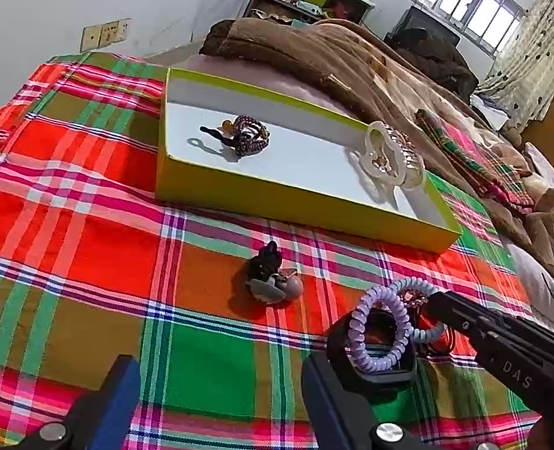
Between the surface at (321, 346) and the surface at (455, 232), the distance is 7.6 inches.
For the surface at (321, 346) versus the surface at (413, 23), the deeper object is the surface at (413, 23).
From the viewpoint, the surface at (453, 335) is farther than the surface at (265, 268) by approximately 2.2 inches.
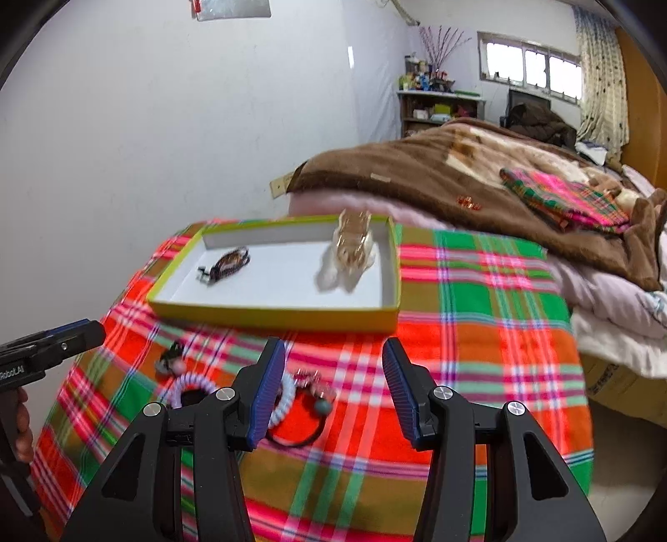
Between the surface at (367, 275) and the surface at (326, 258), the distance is 2.3 inches.
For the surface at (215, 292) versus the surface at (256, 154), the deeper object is the surface at (256, 154).
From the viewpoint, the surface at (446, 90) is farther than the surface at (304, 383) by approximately 54.7 inches.
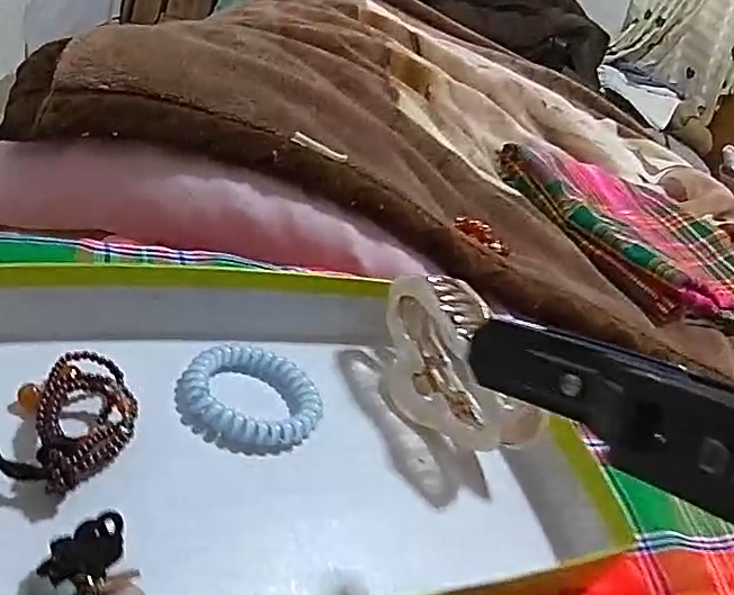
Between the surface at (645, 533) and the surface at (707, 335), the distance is 17.3 inches.
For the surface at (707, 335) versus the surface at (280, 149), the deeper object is the surface at (707, 335).
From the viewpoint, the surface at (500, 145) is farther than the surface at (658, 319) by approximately 9.1 inches.
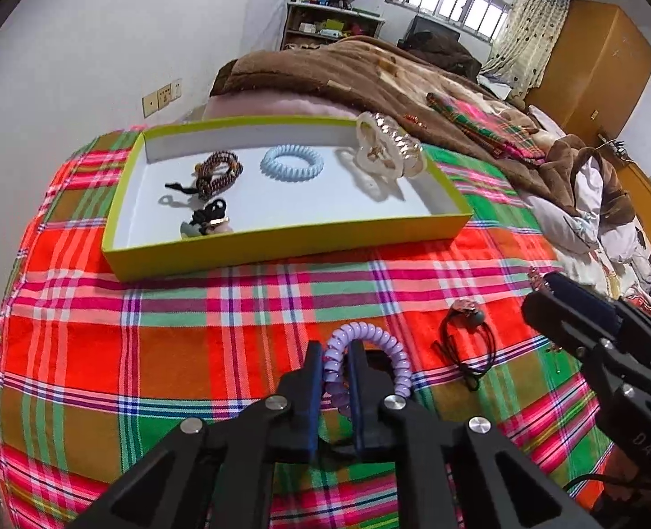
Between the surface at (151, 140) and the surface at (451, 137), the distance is 21.1 inches.
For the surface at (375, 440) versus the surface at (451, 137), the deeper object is the surface at (451, 137).
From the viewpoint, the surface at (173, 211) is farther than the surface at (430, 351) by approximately 1.0 inches.
